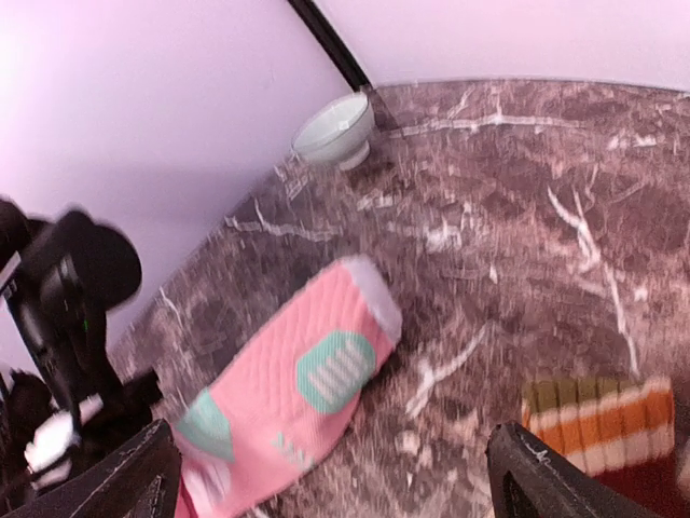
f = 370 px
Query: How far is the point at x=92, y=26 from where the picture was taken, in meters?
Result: 0.429
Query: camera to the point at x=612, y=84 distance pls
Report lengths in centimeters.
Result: 26.6
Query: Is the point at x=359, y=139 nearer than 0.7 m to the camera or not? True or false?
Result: true
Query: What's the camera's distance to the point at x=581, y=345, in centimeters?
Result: 16.7
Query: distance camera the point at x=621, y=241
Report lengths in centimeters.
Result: 18.5
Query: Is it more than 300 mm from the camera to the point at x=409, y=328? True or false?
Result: false
